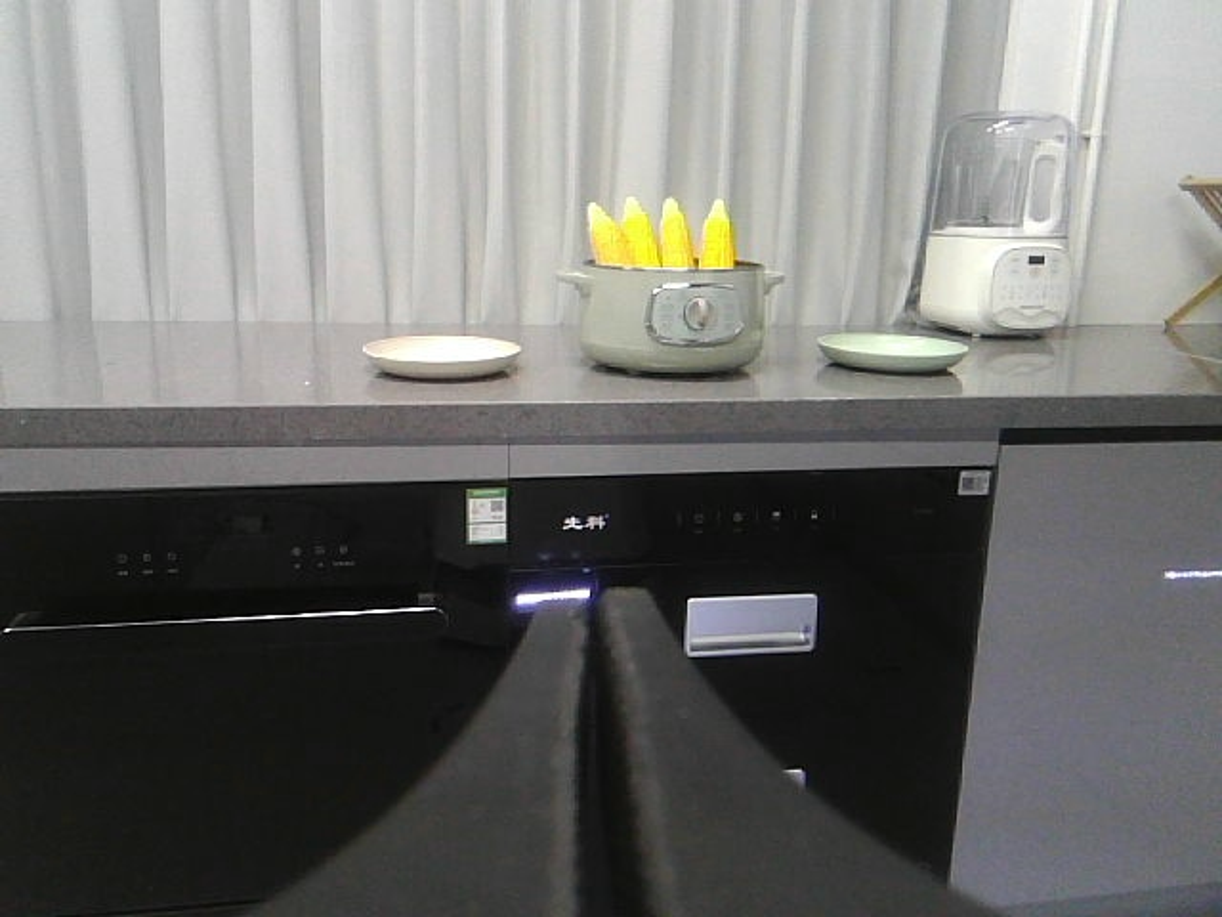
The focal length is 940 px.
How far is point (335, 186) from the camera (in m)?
1.545
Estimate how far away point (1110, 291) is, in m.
1.812
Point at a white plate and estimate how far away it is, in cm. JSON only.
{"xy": [405, 362], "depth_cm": 110.7}
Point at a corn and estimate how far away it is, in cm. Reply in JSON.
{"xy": [676, 237], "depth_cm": 130.3}
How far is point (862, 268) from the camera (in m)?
1.709
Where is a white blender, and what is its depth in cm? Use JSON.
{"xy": [999, 272], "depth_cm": 153.5}
